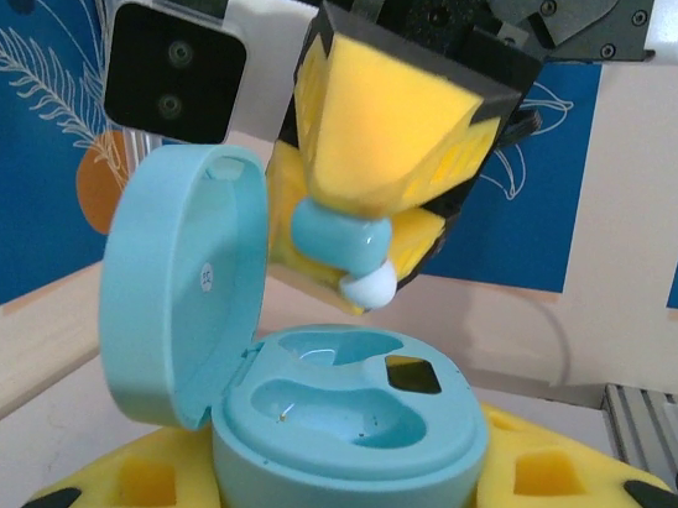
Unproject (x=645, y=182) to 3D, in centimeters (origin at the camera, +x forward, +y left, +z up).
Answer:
(57.5, -36.8, 8.6)

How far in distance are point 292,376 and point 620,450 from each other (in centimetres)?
61.5

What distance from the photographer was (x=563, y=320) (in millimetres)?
660

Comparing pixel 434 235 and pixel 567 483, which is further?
pixel 434 235

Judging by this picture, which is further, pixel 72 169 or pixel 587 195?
pixel 72 169

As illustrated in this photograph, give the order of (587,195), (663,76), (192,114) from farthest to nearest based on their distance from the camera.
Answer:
(587,195)
(663,76)
(192,114)

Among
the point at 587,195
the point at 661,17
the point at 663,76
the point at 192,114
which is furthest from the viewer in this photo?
the point at 587,195

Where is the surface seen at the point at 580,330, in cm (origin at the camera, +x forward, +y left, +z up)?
(65.7, -33.0, -10.5)

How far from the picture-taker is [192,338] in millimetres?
77

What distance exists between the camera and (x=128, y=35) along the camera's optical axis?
0.15 meters

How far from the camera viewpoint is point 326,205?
3.60 inches

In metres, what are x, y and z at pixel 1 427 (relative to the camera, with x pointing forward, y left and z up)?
(0.581, 0.404, -0.208)

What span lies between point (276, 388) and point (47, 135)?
2.298 ft

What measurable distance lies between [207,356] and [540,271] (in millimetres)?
639

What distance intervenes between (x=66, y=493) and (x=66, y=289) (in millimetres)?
726

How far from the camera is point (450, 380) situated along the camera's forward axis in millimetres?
79

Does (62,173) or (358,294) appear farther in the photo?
(62,173)

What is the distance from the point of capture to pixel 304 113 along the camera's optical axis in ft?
0.38

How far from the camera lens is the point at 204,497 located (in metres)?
0.06

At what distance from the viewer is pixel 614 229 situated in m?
0.60

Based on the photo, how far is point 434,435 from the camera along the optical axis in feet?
0.21

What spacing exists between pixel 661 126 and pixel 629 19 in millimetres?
436

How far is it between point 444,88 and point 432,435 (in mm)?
68
